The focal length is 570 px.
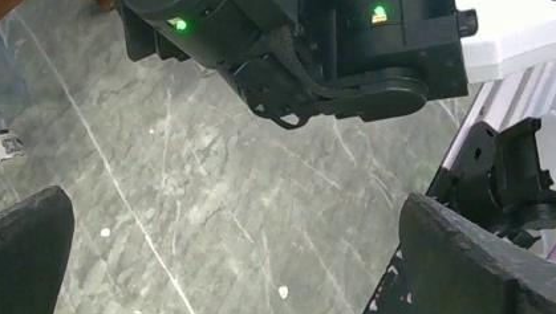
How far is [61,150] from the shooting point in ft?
1.534

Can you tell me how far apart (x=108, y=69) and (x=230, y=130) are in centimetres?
12.4

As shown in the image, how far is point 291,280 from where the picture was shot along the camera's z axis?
0.509m

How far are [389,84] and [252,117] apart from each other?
0.279 metres

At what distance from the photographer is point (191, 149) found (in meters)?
0.513

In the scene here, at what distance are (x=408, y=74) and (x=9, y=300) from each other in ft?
0.713

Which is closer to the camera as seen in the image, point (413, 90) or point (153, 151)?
point (413, 90)

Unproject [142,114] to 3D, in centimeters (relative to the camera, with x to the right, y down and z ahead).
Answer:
(-12.1, -3.8, 50.5)

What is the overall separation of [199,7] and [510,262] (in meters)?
0.195

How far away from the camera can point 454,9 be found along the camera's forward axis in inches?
10.74

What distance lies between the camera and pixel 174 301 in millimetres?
465

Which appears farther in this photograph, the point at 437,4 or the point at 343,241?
the point at 343,241

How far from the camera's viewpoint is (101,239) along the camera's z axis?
0.459m

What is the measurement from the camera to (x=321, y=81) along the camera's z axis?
0.972ft

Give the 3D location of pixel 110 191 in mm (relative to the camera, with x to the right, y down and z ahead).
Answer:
(-139, 28, 473)

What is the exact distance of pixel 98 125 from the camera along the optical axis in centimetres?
48.7

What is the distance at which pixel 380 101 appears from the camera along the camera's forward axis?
0.957 ft

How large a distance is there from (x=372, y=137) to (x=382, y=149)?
0.016 metres

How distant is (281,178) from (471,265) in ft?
1.444

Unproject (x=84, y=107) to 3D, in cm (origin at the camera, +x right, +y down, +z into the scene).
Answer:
(-16.8, -4.3, 48.7)

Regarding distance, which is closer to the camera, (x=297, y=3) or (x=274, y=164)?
(x=297, y=3)

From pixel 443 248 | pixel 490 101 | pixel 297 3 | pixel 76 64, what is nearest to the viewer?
pixel 443 248

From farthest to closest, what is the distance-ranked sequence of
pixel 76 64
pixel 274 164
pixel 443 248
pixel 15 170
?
pixel 274 164
pixel 76 64
pixel 15 170
pixel 443 248
